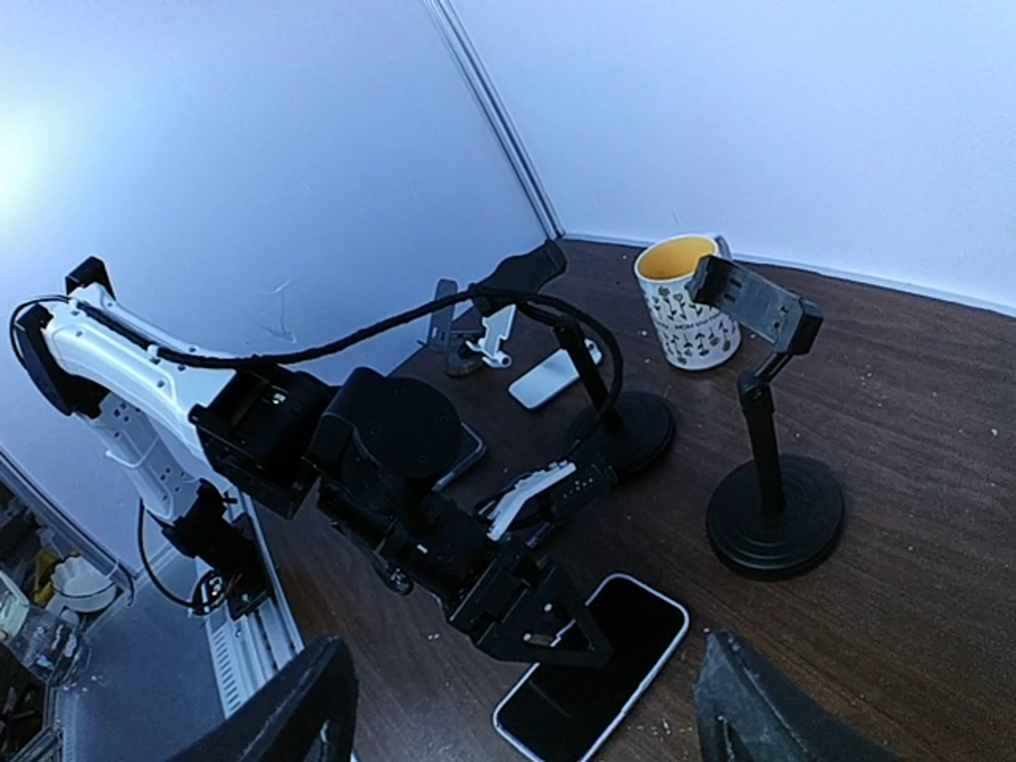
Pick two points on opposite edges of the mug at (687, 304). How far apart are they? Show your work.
Real size ≈ 13.8 cm
Edge pixels: (679, 237), (696, 368)
Size in the image = √((696 - 679)² + (368 - 237)²) = 132 px
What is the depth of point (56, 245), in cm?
55.6
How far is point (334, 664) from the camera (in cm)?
8.5
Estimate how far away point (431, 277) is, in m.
0.921
